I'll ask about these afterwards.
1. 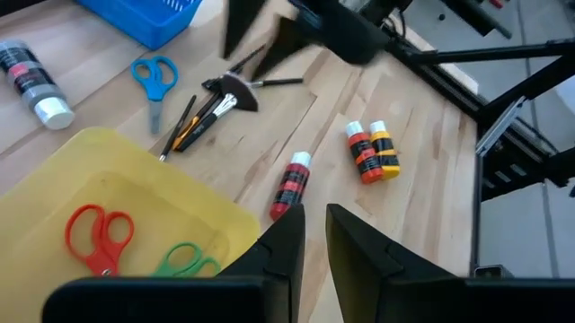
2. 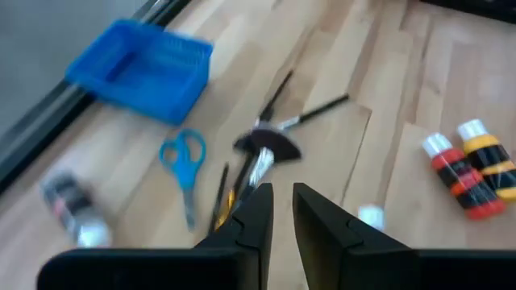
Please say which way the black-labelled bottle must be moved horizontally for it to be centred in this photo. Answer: left
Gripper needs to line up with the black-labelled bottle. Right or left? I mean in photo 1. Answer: left
